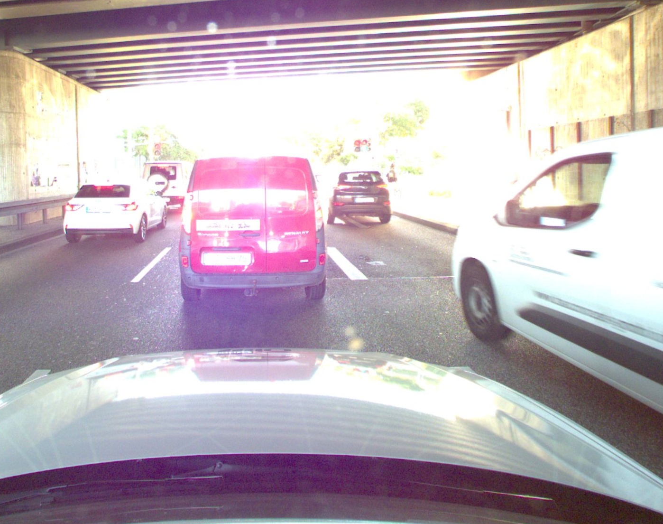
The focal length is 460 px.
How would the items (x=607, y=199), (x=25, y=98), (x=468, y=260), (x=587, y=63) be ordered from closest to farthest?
(x=607, y=199)
(x=468, y=260)
(x=25, y=98)
(x=587, y=63)

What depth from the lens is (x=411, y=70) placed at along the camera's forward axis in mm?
17890

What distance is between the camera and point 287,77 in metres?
17.7

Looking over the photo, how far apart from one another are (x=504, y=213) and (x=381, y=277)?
11.3 ft

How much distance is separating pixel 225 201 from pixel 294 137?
68.7 metres

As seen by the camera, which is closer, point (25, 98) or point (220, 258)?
point (220, 258)

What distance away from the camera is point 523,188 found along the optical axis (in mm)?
3957

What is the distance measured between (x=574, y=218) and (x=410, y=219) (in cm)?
1122

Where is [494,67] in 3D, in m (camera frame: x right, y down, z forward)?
(6.16, -7.45, 18.09)

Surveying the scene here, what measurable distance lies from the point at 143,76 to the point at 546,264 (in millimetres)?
16204

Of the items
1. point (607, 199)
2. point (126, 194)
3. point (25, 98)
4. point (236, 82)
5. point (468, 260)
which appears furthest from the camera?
point (236, 82)

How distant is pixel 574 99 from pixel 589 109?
2.11 feet

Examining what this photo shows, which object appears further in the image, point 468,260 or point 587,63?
point 587,63

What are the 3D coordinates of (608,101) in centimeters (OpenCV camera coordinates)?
(643, -383, 1178)

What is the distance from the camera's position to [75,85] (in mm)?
14394

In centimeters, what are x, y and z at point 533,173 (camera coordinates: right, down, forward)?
(153, -71, 388)

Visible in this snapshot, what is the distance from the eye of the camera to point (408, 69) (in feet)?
58.9

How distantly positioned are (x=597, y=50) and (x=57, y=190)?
1555 cm

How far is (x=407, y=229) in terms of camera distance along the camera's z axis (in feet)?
40.3

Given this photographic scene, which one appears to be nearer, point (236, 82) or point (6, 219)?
point (6, 219)

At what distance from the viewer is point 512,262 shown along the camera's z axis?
408 centimetres

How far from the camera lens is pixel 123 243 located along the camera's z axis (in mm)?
9597

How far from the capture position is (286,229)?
5.21m
